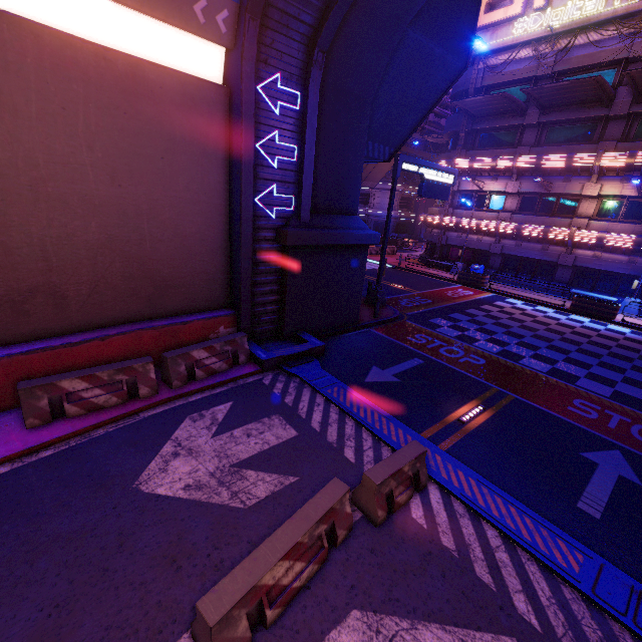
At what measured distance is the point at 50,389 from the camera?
673 centimetres

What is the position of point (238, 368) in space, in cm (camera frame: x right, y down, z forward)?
(-249, 143, 966)

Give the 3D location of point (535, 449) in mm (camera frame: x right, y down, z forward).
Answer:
(5090, 3063, 7629)

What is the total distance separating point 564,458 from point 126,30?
45.8ft

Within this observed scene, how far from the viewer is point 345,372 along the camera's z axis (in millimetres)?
10305

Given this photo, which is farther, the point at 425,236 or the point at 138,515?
the point at 425,236

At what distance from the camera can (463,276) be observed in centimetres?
2502

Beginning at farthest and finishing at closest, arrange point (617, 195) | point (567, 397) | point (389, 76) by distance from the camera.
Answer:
point (617, 195) > point (389, 76) > point (567, 397)

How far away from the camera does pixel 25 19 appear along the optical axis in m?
5.93

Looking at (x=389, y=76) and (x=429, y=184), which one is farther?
(x=429, y=184)

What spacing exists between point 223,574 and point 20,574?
2.67 metres

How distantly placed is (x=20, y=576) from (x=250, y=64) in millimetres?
10901

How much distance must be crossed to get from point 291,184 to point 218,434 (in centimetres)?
769

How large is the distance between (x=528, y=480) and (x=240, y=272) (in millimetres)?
8935

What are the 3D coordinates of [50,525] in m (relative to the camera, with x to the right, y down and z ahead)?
(-4.17, 3.15, 4.95)

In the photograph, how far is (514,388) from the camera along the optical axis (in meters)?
10.3

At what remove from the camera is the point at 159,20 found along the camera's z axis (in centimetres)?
733

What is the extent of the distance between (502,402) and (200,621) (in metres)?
8.98

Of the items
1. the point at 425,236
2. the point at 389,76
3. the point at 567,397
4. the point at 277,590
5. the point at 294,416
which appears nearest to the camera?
the point at 277,590

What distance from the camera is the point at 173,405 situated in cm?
794

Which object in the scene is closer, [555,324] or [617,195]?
[555,324]

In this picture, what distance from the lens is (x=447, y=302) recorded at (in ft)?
64.9

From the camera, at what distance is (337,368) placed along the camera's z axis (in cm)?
1050
